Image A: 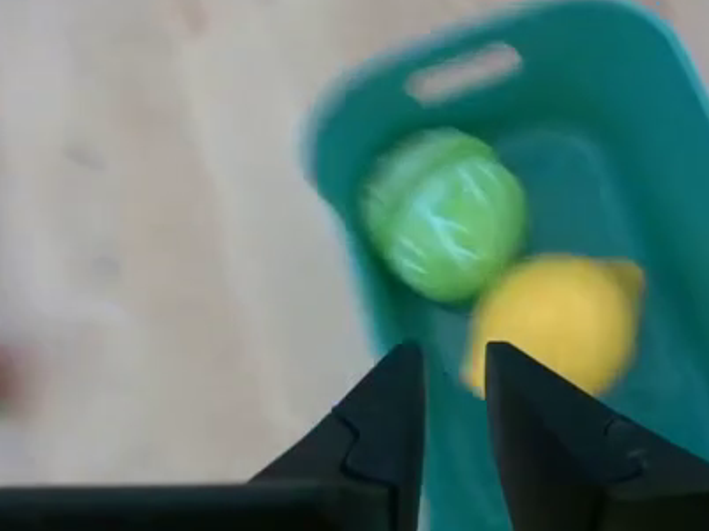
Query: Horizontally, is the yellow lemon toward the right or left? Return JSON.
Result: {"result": "right"}
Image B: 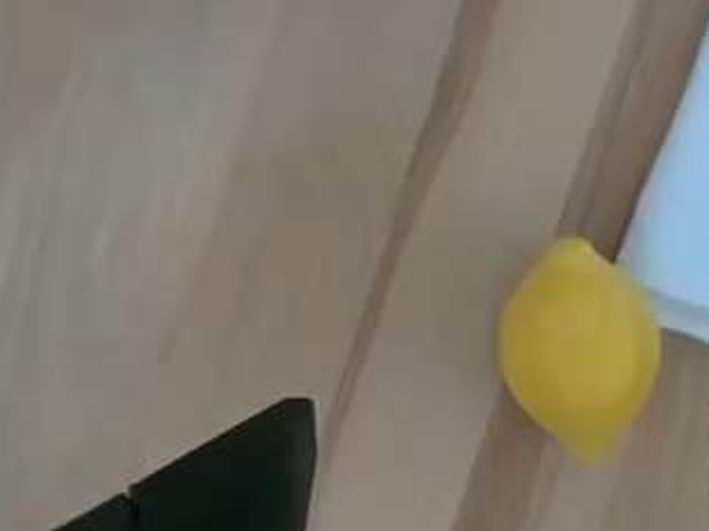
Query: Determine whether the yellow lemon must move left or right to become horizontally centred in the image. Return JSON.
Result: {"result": "left"}
